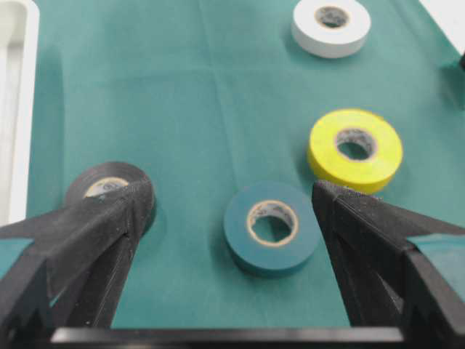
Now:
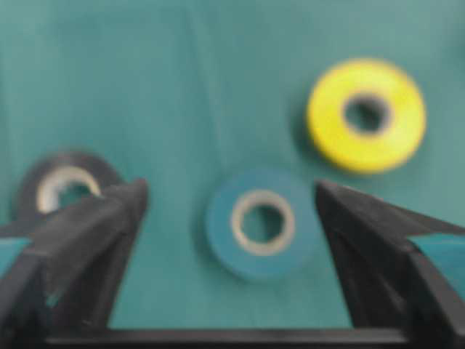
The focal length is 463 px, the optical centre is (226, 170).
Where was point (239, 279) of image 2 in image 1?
[250, 275]
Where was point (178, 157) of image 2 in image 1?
[201, 177]
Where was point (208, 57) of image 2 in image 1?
[228, 108]
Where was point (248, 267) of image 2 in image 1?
[259, 257]
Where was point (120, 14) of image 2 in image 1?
[160, 77]
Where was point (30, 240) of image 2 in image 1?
on the gripper
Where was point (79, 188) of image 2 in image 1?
hidden
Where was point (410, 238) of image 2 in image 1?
on the gripper
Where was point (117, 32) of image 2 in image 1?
[156, 88]
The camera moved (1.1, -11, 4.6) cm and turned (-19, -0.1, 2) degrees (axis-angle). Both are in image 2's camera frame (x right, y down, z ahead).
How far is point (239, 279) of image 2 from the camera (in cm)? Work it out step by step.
In image 1: (250, 275)
Lens distortion: small
Corrected for the turn = (250, 275) rotated by (19, 0.1, -2) degrees = (251, 119)
Disparity in y = 119 - 279 = -160 px
Pixels from centre = 119 - 170 = -51 px
Depth = (focal length * move down - pixels from centre * move ahead) / disparity = (463 * (-11) - (-51) * 4.6) / (-160) = (-5093 - (-234.6)) / (-160) = -4858.4 / (-160) = 30.4 cm
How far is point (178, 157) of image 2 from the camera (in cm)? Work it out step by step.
In image 1: (201, 177)
Lens distortion: small
Corrected for the turn = (201, 177) rotated by (19, 0.1, -2) degrees = (198, 19)
Disparity in y = 19 - 157 = -138 px
Pixels from centre = 19 - 170 = -151 px
Depth = (focal length * move down - pixels from centre * move ahead) / disparity = (463 * (-11) - (-151) * 4.6) / (-138) = (-5093 - (-694.6)) / (-138) = -4398.4 / (-138) = 31.9 cm
